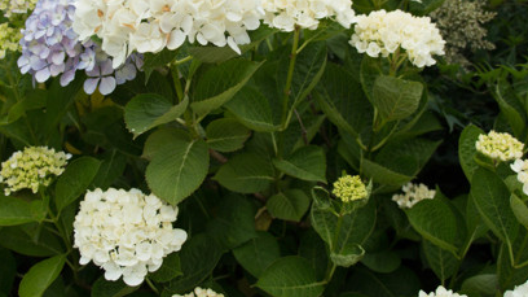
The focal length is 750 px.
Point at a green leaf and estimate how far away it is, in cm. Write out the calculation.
Position in the image: (496, 205)
Endpoints: (475, 169), (517, 260)
Size in the image = sqrt((517 - 475)**2 + (260 - 169)**2) = 100 px
True size ~ 12.0 cm
Distance = focal length * true size / size in the image = 750 * 12.0 / 100 = 90.0 cm
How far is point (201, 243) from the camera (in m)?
0.952
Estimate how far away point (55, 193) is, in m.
0.927
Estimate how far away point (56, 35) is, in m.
0.832
